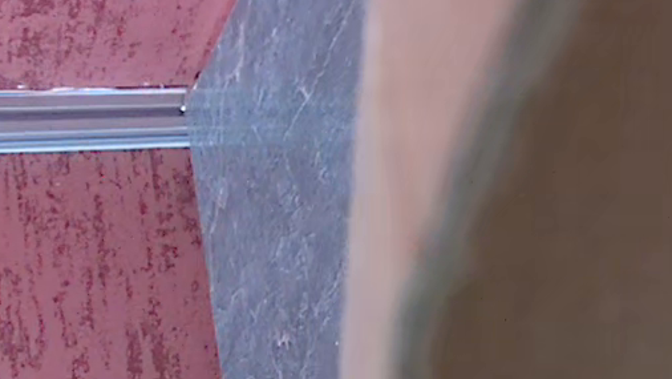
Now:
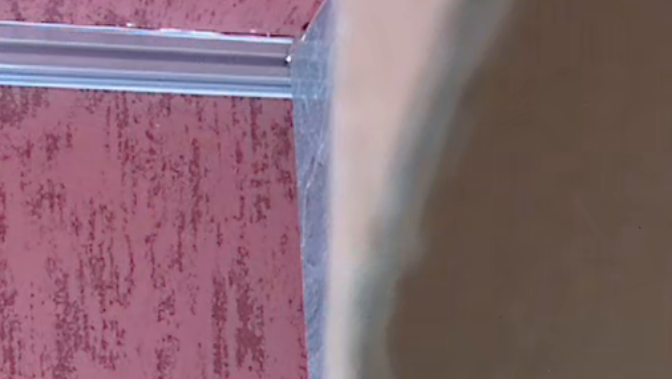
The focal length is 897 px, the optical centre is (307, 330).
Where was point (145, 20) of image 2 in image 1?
[35, 81]
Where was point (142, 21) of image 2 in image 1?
[33, 83]
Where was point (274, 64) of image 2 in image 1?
[169, 114]
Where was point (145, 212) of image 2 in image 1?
[51, 271]
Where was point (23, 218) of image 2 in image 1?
out of view
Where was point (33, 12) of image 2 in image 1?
out of view
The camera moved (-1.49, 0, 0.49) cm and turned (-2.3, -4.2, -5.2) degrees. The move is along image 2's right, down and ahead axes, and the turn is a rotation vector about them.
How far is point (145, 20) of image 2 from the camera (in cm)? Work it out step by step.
Same point in image 1: (35, 81)
Lens distortion: small, but non-square pixels can throw off triangulation
Depth by eye: about 69.7 cm
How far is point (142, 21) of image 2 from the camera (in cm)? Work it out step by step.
Same point in image 1: (33, 83)
Lens distortion: small, but non-square pixels can throw off triangulation
Depth by eye: about 69.7 cm
